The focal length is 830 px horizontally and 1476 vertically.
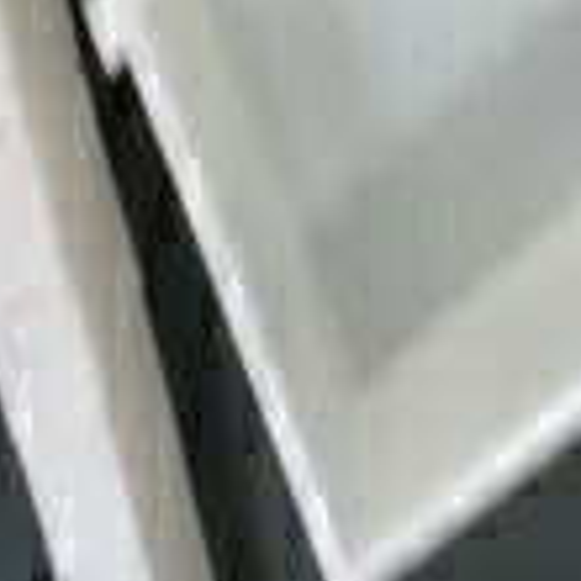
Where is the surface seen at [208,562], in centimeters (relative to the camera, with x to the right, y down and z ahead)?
(-2.2, 4.1, 22.9)

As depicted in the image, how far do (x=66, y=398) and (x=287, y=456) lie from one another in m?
0.052

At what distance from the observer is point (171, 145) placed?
0.155m

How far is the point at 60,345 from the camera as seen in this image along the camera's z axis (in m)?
0.183

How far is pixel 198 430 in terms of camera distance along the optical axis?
0.220 m

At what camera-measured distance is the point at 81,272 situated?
0.185 meters

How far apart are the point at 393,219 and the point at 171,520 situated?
6.9 cm

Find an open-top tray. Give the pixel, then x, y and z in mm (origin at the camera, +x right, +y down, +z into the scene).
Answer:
(467, 102), at (41, -25, 190)

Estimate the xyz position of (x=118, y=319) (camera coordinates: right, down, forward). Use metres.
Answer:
(-0.039, 0.004, 0.197)

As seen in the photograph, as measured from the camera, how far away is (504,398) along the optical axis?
0.553 ft

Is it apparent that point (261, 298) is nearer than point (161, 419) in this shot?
Yes

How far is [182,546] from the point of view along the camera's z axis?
0.214 m

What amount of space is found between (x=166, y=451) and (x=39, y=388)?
36 mm

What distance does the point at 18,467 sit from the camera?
0.750 ft

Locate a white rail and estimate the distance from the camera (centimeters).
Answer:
[18,235], 17.8 centimeters

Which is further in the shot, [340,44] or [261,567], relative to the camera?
[261,567]

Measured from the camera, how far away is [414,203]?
0.197 metres

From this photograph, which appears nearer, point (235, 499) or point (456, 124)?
point (456, 124)

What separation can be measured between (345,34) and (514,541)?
89 millimetres
